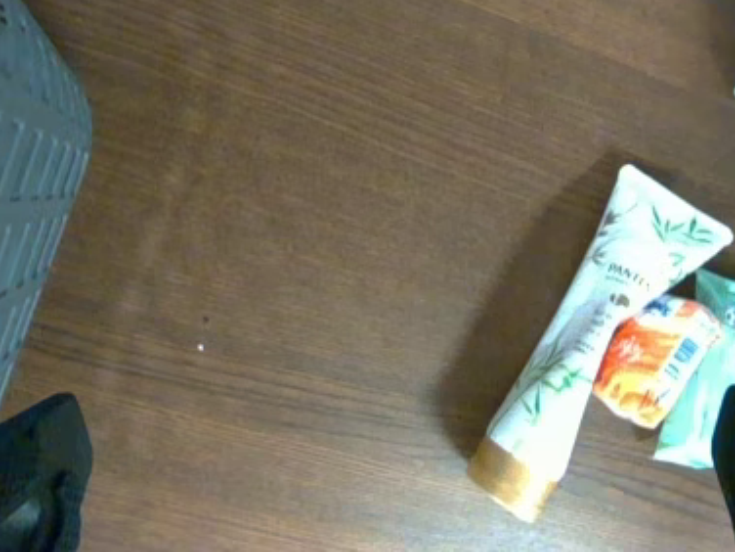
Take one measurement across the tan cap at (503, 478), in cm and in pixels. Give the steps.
Real span ~ 4.4 cm
Endpoints: (473, 458), (541, 503)
Apparent span = sqrt((541 - 473)**2 + (503 - 458)**2) = 82 px
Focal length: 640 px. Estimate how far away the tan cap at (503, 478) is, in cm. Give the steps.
Depth = focal length * real span / apparent span = 640 * 4.4 / 82 = 34.3 cm
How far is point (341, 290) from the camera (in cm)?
37.7
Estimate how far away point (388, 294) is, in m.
0.383
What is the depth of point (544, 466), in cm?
35.2
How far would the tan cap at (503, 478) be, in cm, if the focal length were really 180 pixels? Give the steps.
Depth = focal length * real span / apparent span = 180 * 4.4 / 82 = 9.7 cm
